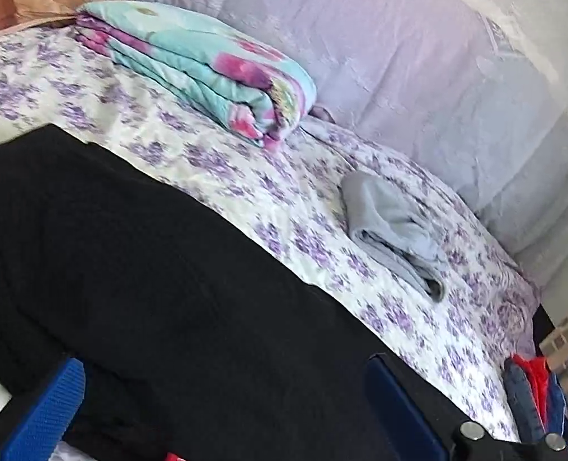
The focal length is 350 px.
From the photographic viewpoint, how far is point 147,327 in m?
0.157

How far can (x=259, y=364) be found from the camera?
7.79 inches

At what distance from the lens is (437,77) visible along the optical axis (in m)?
0.807

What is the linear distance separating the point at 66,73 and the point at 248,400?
43.5 centimetres

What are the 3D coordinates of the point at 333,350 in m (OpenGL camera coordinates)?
(0.040, -0.092, -0.255)

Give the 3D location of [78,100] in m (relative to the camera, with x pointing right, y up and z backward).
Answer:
(-0.222, 0.154, -0.318)

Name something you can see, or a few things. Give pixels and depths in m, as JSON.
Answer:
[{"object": "padded headboard", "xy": [338, 6], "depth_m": 0.751}, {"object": "folded teal flowered blanket", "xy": [198, 63], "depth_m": 0.497}]

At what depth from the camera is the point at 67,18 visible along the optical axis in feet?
1.515

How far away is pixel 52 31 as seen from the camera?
1.374ft

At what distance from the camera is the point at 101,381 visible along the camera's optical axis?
0.118 metres

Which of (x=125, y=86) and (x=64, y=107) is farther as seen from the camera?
(x=125, y=86)

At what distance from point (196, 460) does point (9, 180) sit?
6.71 inches

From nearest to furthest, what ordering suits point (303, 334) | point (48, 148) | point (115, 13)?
point (48, 148) < point (303, 334) < point (115, 13)

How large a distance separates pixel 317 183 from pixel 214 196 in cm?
31.4

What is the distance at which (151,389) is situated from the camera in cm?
13.0

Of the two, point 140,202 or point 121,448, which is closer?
point 121,448

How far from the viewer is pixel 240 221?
1.093 ft

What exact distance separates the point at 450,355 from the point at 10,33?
866 mm
